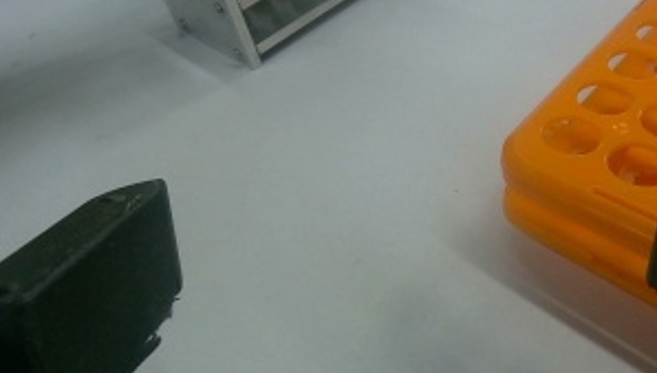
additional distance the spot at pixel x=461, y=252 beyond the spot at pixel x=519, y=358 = 3.2 cm
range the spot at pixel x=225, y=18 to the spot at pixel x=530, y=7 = 18.5 cm
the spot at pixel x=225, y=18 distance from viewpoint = 29.2 cm
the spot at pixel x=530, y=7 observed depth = 28.8 cm
